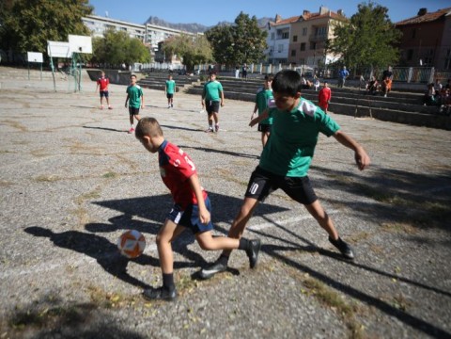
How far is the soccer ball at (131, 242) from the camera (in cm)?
293.9
